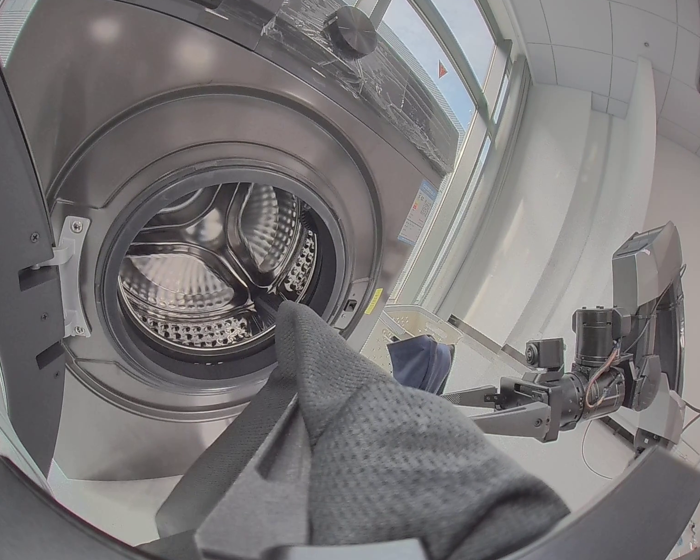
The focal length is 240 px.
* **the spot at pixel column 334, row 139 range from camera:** 10 in
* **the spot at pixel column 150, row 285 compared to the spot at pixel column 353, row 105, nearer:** the spot at pixel column 353, row 105
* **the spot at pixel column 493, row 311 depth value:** 85 in
